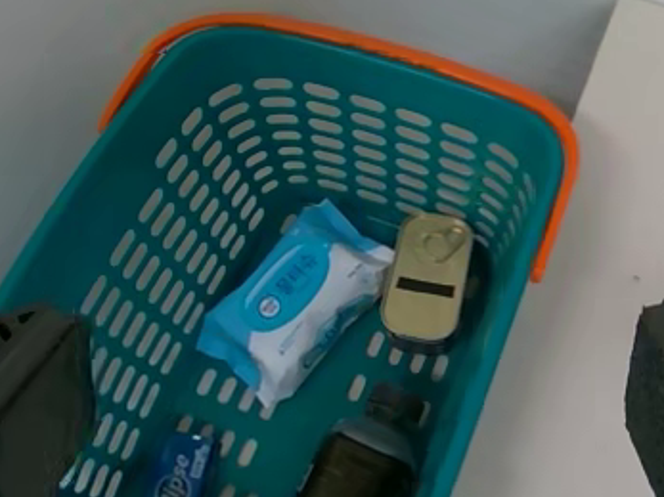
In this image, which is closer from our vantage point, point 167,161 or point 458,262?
point 167,161

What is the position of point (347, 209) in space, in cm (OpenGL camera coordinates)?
(1.4, 3.3, -62.9)

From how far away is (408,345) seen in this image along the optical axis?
55.6 centimetres

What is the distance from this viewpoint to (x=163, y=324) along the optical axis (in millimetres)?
542

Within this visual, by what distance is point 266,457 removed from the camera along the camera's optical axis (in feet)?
1.819

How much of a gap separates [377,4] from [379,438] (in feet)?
1.232

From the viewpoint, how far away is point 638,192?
0.462m

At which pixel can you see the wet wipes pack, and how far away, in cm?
(293, 304), 54.5 cm

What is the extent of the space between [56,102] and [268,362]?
0.889ft

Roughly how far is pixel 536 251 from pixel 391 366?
0.718ft

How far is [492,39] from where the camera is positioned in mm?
624

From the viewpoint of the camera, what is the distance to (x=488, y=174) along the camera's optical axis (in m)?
0.510

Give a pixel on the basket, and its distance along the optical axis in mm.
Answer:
(333, 39), 483 mm

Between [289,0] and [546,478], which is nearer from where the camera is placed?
[546,478]

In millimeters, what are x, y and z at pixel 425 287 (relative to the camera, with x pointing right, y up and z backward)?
(70, -29, -545)

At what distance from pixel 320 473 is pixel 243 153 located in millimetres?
240

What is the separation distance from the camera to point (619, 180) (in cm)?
46.8

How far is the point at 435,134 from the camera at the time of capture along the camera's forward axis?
20.04 inches
